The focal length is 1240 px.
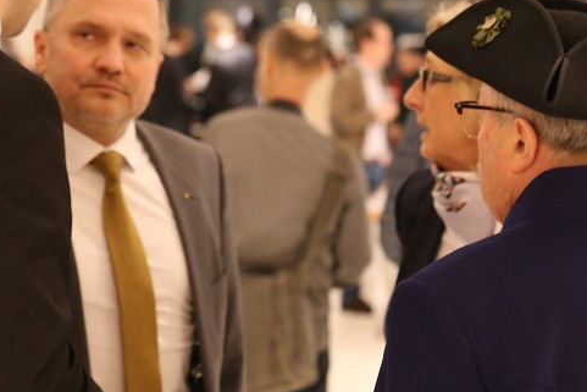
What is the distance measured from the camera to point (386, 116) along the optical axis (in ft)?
30.9

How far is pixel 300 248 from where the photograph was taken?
12.0 ft

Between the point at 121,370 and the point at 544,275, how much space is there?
103 cm

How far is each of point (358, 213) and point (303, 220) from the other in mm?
217

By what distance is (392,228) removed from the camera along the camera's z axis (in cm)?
292

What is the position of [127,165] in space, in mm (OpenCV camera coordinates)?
(-302, -56, 2259)

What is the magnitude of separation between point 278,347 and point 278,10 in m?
17.4

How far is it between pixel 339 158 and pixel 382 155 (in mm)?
6015

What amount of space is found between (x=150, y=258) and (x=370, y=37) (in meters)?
7.33

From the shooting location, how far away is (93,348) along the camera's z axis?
2.14 meters

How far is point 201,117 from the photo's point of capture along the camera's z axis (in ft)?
35.5

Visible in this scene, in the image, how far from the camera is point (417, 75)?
257 cm

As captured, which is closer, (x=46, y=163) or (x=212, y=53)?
(x=46, y=163)

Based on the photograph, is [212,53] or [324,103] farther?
[212,53]

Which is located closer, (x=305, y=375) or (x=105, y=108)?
(x=105, y=108)

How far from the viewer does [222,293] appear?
238cm

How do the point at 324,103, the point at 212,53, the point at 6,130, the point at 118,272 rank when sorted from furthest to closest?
the point at 212,53 → the point at 324,103 → the point at 118,272 → the point at 6,130

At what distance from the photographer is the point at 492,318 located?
4.26 feet

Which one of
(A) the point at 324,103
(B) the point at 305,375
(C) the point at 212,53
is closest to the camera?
(B) the point at 305,375

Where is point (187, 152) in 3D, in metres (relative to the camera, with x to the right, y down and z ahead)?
(-0.21, -0.09, 2.41)

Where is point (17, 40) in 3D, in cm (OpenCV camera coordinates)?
(-289, -163, 1306)

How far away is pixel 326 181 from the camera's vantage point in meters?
3.69

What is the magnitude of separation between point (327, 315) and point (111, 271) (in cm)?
166
